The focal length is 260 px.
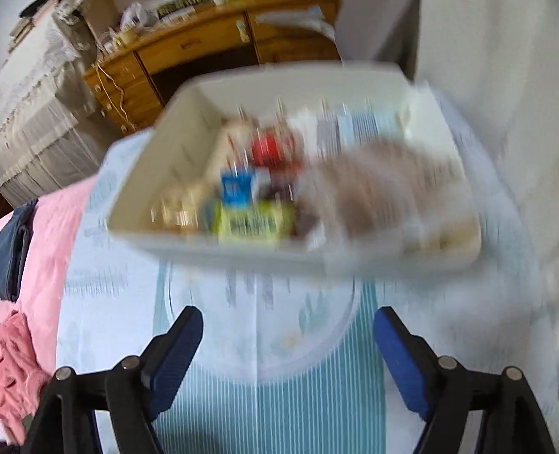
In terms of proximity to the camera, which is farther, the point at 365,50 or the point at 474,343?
the point at 365,50

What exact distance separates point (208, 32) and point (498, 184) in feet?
3.42

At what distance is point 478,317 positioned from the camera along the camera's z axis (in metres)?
0.18

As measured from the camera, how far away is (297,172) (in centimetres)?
26.0

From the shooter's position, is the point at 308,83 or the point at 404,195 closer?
the point at 404,195

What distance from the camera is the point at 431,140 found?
0.22 m

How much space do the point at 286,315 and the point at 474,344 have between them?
0.19 metres

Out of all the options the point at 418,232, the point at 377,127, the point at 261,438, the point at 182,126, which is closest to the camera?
the point at 418,232

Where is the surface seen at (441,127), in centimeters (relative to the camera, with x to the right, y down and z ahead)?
(14.9, -9.5, 19.4)

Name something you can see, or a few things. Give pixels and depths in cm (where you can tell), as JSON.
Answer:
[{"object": "wooden desk", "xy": [211, 45], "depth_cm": 82.9}, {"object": "white wall", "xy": [520, 75]}, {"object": "patterned table", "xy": [270, 414], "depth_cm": 18.3}, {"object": "white bin", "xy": [152, 185], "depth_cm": 27.2}, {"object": "yellow-green pineapple cake packet", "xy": [255, 223], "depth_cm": 23.2}]

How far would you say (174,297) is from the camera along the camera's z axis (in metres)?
0.26

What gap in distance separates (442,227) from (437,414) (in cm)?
9.6

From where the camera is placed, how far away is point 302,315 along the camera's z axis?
0.22m

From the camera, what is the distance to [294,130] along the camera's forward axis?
31.4 cm

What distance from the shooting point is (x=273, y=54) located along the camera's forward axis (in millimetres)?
879

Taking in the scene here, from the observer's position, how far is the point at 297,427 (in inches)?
6.83

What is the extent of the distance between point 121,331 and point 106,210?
204mm

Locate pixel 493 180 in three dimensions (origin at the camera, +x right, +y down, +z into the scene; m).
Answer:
(0.279, -0.066, 0.250)
